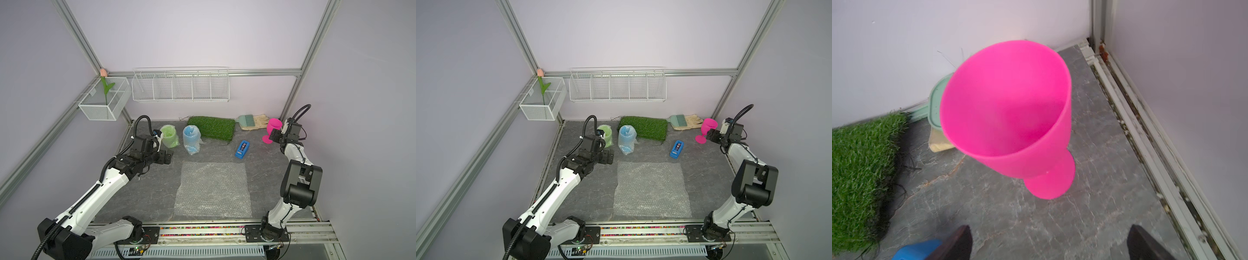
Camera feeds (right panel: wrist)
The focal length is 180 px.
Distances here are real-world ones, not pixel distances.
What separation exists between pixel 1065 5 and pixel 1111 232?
1.079 feet

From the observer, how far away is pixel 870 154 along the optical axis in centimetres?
29.2

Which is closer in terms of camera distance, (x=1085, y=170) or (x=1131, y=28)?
(x=1085, y=170)

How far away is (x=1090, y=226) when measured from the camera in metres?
0.22

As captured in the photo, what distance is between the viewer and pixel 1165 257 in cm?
6.9

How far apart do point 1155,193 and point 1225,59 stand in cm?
14.3

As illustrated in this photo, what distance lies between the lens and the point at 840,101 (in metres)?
0.35

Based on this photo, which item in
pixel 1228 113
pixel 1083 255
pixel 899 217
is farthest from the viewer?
pixel 899 217

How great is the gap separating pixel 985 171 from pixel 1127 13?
30.7 cm

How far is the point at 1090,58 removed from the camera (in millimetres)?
328

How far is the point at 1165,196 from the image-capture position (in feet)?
0.70

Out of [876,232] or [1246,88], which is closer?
[1246,88]

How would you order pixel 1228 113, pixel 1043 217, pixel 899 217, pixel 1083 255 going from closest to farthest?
pixel 1228 113, pixel 1083 255, pixel 1043 217, pixel 899 217

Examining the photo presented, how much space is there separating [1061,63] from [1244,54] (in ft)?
0.49

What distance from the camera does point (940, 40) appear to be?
12.37 inches

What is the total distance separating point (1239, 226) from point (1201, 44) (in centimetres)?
18.5

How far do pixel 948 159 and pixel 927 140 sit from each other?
0.198 feet

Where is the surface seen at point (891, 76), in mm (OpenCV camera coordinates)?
(-264, -89, 341)

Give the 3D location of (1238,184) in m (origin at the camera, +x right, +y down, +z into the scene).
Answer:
(0.199, 0.052, 0.175)

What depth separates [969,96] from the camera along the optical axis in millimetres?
144

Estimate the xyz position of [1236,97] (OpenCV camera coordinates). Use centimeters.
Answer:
(17.2, -2.6, 15.3)

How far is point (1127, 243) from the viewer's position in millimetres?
96
